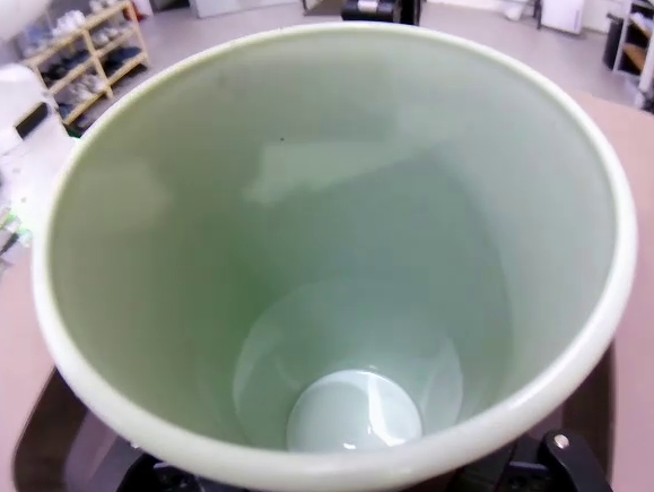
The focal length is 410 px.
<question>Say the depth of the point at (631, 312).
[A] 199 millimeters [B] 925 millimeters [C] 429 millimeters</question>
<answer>A</answer>
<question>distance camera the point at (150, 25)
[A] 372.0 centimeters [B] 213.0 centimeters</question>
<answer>A</answer>
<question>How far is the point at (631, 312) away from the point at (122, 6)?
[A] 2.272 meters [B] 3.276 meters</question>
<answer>B</answer>
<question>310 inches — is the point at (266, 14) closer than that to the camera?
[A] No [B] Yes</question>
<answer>B</answer>
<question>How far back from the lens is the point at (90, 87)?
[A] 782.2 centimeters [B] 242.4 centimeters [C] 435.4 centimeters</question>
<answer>B</answer>
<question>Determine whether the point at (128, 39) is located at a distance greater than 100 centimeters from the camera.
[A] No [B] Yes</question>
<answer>B</answer>
